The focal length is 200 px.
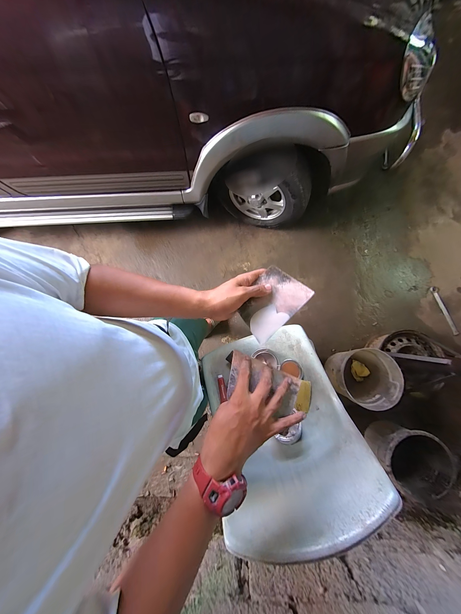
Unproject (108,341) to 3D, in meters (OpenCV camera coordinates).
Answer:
(-0.168, 0.048, 0.281)

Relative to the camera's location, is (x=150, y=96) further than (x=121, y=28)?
Yes

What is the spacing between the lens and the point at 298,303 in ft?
1.297

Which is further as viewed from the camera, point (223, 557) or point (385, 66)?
point (385, 66)

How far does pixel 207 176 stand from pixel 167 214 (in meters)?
0.421

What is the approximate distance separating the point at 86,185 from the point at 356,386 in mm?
2018

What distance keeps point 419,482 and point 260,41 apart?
2116mm

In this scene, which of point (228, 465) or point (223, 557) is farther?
point (223, 557)

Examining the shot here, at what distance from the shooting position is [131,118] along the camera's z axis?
3.614ft

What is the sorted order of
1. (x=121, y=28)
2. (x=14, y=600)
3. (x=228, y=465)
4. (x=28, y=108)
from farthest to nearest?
(x=28, y=108), (x=121, y=28), (x=228, y=465), (x=14, y=600)

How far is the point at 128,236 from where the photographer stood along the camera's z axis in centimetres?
162.3

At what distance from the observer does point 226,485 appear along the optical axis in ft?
0.902

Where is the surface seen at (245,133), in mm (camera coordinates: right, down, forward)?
(66, -759, 888)

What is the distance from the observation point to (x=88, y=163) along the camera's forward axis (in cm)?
103.3

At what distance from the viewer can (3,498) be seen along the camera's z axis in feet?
0.490

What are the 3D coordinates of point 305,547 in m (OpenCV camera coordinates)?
(0.138, 0.442, 0.374)

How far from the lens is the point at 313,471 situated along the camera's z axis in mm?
520

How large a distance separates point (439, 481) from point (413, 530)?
25.8cm

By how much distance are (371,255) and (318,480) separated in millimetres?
1558

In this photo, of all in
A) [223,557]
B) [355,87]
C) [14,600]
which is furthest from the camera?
[355,87]

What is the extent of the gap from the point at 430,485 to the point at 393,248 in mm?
1433

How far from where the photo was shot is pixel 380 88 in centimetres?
112.9

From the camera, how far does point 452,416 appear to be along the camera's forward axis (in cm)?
130.5
